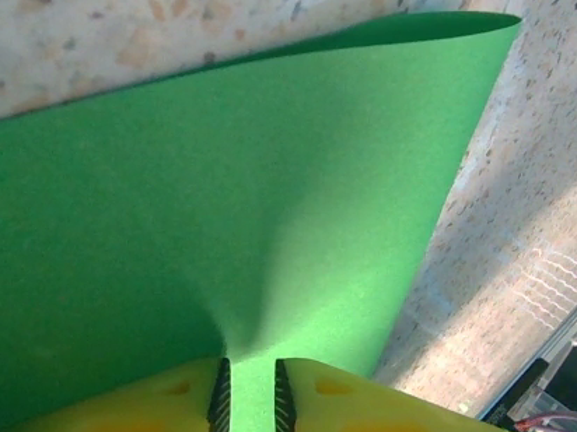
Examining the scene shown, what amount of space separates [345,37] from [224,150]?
2.2cm

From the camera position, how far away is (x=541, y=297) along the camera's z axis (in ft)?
1.063

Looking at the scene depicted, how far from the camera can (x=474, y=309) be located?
0.218 m

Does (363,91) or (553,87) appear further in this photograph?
(553,87)

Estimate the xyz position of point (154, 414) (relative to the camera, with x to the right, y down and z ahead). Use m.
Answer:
(-0.017, 0.025, 0.070)

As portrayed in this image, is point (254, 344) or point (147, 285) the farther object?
point (254, 344)

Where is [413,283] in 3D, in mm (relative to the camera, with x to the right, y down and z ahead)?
(32, 17, 147)

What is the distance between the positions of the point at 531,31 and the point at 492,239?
8.1 cm

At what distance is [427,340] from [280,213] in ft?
0.426

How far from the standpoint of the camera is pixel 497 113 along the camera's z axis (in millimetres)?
126

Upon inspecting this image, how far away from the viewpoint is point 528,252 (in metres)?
0.232

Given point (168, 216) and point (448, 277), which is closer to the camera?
point (168, 216)

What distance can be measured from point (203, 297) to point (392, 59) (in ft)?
0.139

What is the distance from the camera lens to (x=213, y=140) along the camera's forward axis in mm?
61

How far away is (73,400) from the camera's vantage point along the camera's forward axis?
0.071 metres

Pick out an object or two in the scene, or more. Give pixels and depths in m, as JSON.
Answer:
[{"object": "sheet", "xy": [146, 213], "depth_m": 0.061}]

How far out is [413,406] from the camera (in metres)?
0.074

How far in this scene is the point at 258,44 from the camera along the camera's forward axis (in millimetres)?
61
